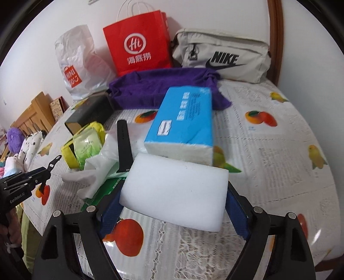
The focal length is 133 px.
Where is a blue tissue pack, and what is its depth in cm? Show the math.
Pixel: (185, 120)
Endpoints: (153, 121), (212, 126)
Size in the image = sqrt((212 - 153)**2 + (126 - 121)**2) = 59 px
Physical size ~ 8.4 cm
Distance = focal length * physical size / size in the image = 133 * 8.4 / 59 = 18.9 cm
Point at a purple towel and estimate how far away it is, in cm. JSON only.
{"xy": [159, 86], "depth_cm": 38.8}
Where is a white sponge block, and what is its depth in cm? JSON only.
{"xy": [178, 177], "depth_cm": 9.9}
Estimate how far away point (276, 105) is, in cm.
27.8
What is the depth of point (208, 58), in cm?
35.3
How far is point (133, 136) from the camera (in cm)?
22.4
